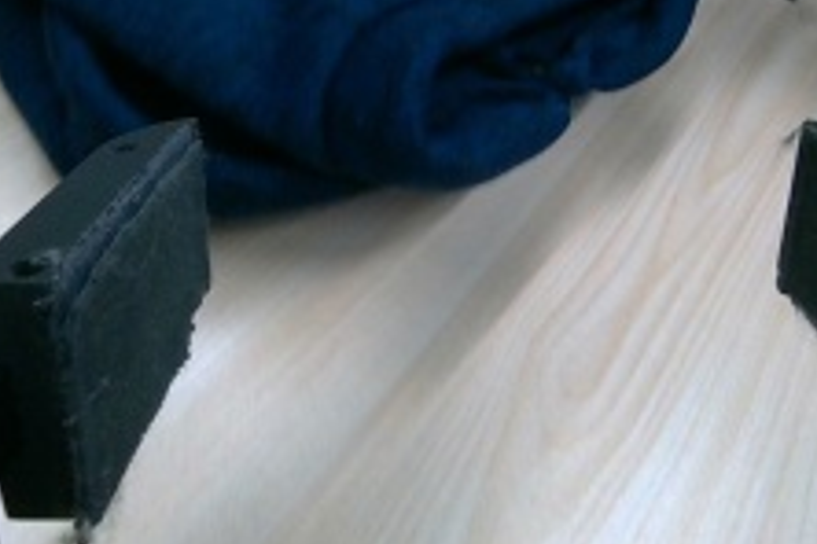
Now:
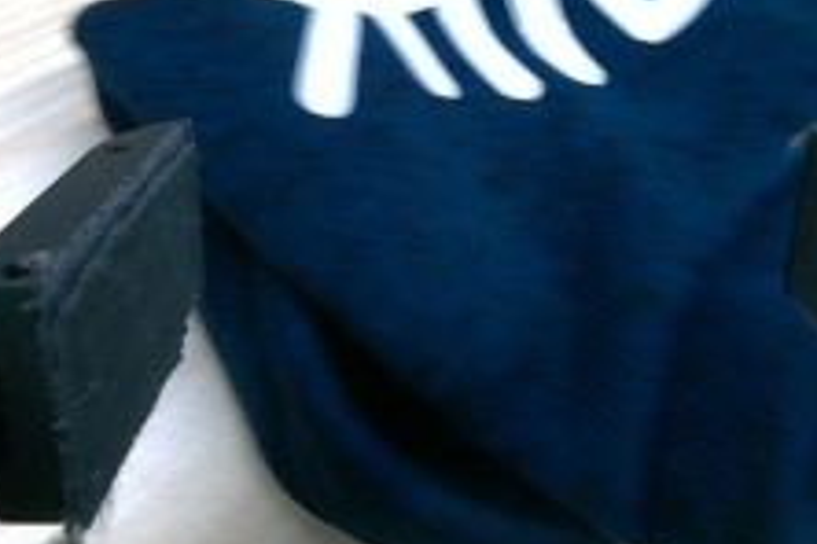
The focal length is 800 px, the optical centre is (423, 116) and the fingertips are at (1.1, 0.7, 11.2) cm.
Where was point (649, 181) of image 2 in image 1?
out of view
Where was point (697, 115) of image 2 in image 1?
out of view
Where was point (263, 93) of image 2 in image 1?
out of view
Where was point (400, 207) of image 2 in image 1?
out of view
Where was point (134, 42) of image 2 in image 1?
out of view
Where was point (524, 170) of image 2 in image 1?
out of view
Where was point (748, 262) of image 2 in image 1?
[420, 3]
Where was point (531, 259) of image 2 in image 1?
[257, 1]
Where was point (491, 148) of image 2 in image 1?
out of view
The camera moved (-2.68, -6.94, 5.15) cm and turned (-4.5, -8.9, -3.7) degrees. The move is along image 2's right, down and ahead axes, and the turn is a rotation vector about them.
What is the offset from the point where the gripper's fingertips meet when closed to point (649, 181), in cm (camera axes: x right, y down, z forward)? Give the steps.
Match in image 1: out of view, so can't triangulate
Estimated depth: about 15.5 cm
Right of the camera = (x - centre x) * depth / focal length = (649 - 423) * 15.5 / 800 = 4.4 cm
Down from the camera = (y - centre y) * depth / focal length = (181 - 116) * 15.5 / 800 = 1.3 cm
Offset = (right, down, depth) - fingertips = (4.4, 1.3, 15.5) - (1.1, 0.7, 11.2) = (3.3, 0.6, 4.3) cm
Between the fingers? no
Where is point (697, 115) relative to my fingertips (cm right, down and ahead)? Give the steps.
Match in image 1: out of view, so can't triangulate
Estimated depth: about 17.8 cm
Right of the camera = (x - centre x) * depth / focal length = (697 - 423) * 17.8 / 800 = 6.1 cm
Down from the camera = (y - centre y) * depth / focal length = (115 - 116) * 17.8 / 800 = 0.0 cm
Offset = (right, down, depth) - fingertips = (6.1, 0.0, 17.8) - (1.1, 0.7, 11.2) = (5.0, -0.7, 6.6) cm
Between the fingers? no
